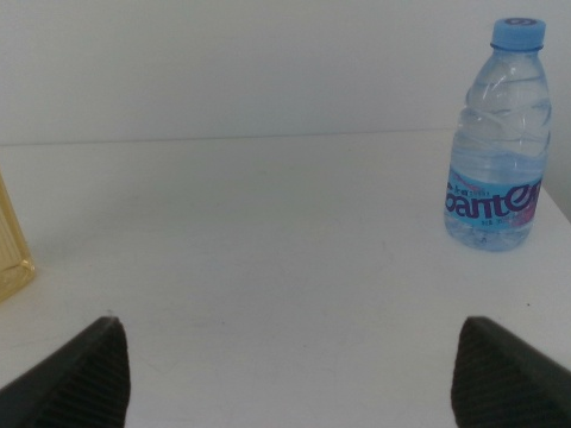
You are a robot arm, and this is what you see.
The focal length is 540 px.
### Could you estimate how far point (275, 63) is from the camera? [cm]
58.8cm

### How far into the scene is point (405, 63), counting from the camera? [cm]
58.5cm

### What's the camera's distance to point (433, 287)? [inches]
15.5in

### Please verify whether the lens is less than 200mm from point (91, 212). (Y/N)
N

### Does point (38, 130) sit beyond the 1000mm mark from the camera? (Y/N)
N

